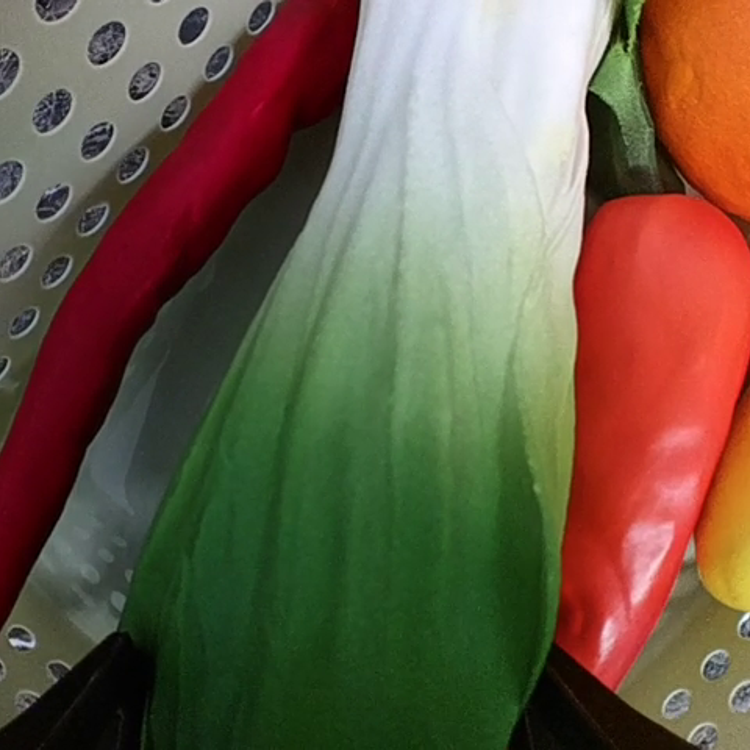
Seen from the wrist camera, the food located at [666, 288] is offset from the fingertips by 0.061 meters to the right.
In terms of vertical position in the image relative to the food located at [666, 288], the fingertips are further down.
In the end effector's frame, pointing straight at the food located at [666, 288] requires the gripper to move up.
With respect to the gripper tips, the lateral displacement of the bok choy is 0.002 meters to the right.
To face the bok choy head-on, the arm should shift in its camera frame up.
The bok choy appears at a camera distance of 0.061 meters.
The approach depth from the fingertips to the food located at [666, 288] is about 0.018 meters.
